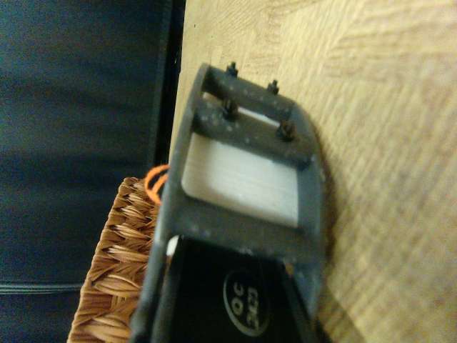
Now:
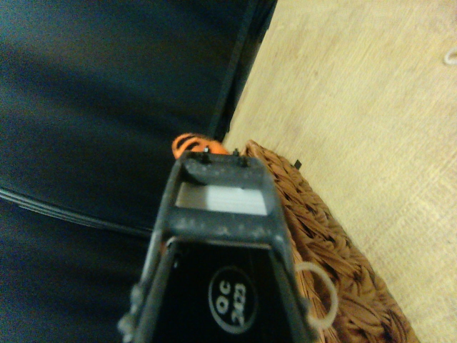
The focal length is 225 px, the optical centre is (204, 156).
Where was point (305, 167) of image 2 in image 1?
hidden
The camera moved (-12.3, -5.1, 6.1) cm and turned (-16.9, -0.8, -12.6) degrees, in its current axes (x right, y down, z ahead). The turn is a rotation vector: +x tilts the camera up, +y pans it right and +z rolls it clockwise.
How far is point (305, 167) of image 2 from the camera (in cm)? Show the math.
Same point in image 1: hidden, so can't triangulate
Depth ≈ 21.5 cm
